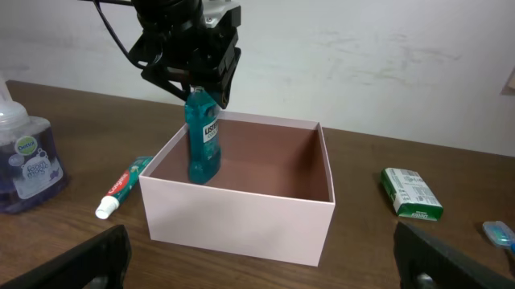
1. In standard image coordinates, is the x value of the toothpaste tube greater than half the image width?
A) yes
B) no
B
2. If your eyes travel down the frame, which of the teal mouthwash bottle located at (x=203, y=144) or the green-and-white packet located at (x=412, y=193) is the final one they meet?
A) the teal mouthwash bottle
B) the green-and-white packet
B
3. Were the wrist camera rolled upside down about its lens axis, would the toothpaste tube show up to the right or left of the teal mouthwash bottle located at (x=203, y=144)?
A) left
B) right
B
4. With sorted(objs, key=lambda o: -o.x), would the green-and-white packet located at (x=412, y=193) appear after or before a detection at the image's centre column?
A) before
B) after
A
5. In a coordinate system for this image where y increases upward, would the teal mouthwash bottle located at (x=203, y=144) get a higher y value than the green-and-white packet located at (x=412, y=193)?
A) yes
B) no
A
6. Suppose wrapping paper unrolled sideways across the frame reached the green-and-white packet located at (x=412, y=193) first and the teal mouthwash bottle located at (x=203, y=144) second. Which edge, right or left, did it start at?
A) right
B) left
A
